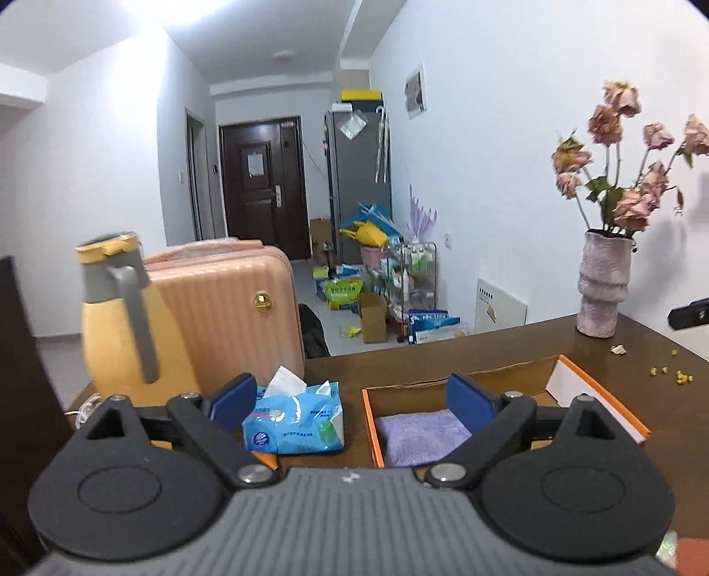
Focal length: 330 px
### the depth at the surface at (270, 139)?
About 4.05 m

### how far away is the surface at (325, 56) from the camera in this shot
About 3.08 m

### Tell me how far into the scene the surface at (155, 228) sits, measured from the camera.
About 2.24 m

### How far is the surface at (623, 191) from where the picture was taken?
About 0.47 m

